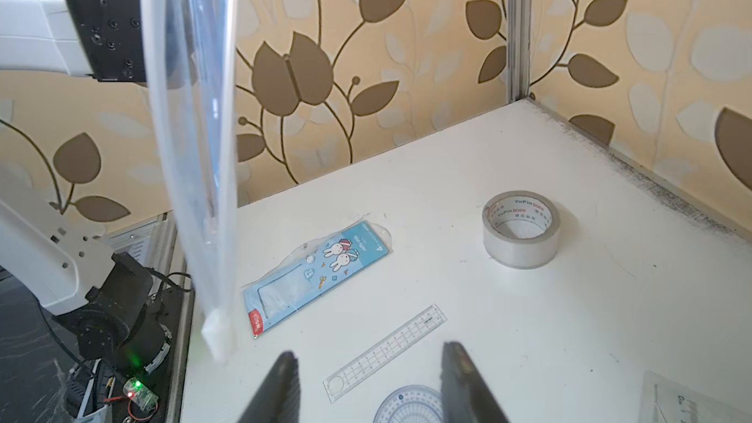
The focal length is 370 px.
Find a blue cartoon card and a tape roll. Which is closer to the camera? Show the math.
Blue cartoon card: pixel (355, 247), depth ≈ 57.4 cm
Tape roll: pixel (523, 220), depth ≈ 52.1 cm
Depths: 52.1 < 57.4
Closer to the camera: tape roll
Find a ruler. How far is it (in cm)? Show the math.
Pixel: (427, 320)
Opposite edges: (327, 392), (440, 311)
Size in pixels = √((440 - 327)² + (392 - 311)²) = 139 px
True size ≈ 16.0 cm
Depth = focal length · true size / size in pixels = 370 · 16.0 / 139 = 42.6 cm
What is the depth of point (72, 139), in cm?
65.2
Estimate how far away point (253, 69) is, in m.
0.673
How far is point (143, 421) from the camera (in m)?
0.422
